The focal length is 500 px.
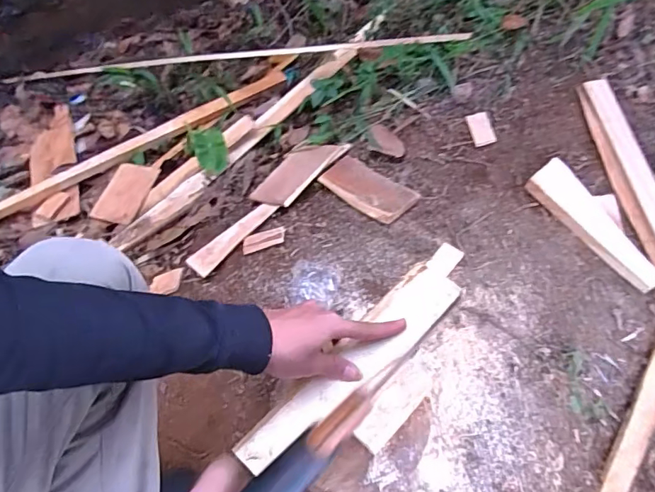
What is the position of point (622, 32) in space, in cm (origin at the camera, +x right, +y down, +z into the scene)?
(55.1, -39.7, 92.8)

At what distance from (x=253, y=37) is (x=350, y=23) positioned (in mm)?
332

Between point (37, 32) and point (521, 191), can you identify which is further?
point (37, 32)

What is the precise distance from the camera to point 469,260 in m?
0.80

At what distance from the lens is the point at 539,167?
860 millimetres

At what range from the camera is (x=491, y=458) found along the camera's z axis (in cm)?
68.4

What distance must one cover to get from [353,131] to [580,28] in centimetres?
47.3

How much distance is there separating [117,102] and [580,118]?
1.18 meters

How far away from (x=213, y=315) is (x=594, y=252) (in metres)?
0.66

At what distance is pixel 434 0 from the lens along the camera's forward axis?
113.0cm

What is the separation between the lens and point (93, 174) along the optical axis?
1.19 metres

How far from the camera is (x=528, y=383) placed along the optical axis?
2.388 ft

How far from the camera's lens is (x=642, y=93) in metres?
0.90

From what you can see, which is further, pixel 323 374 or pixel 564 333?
pixel 564 333

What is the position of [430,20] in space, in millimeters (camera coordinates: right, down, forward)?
(231, -505, 1117)

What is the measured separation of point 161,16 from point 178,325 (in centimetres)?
170.9

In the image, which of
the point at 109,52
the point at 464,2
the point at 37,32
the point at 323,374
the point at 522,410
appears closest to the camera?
the point at 323,374

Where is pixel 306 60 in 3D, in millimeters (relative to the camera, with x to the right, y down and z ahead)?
(-60, -520, 1396)

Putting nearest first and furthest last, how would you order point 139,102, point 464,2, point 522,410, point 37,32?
point 522,410
point 464,2
point 139,102
point 37,32

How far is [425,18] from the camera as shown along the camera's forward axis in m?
1.13

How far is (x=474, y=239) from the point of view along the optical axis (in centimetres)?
82.2

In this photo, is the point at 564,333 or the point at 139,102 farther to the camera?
the point at 139,102

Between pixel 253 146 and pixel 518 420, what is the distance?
0.79 m
